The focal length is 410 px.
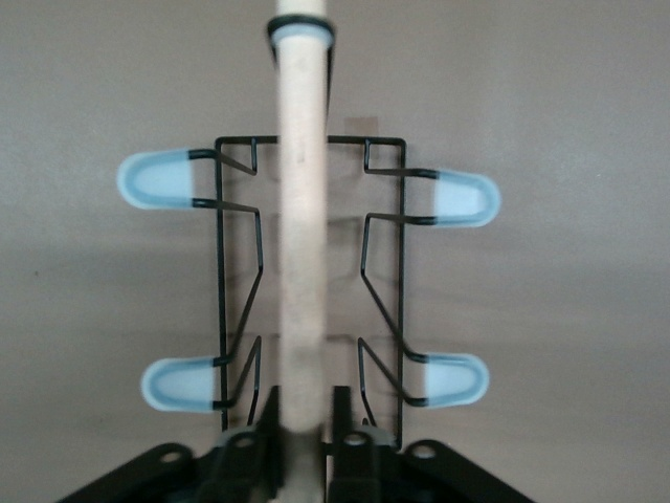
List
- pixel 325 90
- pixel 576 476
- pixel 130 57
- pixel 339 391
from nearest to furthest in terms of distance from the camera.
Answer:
pixel 325 90 → pixel 339 391 → pixel 130 57 → pixel 576 476

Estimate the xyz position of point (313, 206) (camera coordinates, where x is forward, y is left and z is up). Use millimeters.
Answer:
(120, 7, 15)

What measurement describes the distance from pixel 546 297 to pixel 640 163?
0.389 ft

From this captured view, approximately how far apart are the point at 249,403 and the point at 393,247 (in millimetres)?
157

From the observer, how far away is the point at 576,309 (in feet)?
0.99

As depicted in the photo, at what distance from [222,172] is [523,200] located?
0.22m

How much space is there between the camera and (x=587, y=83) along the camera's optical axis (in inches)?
11.39

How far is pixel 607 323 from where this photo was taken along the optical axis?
30.5 centimetres

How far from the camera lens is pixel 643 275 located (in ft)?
0.99

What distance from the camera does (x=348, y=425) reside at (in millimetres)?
129

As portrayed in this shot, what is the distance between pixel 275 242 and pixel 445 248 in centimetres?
12.3

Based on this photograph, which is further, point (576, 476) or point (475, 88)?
point (576, 476)

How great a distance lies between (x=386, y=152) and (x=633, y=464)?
1.011 ft

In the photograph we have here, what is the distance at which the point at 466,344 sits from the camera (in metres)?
0.30

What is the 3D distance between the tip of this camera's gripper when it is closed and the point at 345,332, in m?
0.14

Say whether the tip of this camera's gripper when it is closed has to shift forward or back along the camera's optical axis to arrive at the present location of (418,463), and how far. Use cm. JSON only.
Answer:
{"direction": "back", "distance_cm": 5.9}

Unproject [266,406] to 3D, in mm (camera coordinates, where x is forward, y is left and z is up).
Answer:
(145, 26, -54)

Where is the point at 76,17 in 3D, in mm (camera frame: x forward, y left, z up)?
(276, 179, 163)

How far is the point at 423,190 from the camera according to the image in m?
0.29

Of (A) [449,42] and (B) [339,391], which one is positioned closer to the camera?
(B) [339,391]

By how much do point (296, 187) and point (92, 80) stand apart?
0.25 m

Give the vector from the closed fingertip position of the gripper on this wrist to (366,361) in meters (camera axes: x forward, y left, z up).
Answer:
(0.137, -0.032, -0.016)

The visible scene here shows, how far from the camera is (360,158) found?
0.950ft

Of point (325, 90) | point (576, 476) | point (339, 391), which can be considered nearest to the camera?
point (325, 90)

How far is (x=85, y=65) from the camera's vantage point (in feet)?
0.91

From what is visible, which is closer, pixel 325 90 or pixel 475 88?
pixel 325 90

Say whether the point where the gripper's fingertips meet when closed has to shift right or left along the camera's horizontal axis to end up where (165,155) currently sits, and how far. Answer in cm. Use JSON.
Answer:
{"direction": "left", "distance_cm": 5.0}
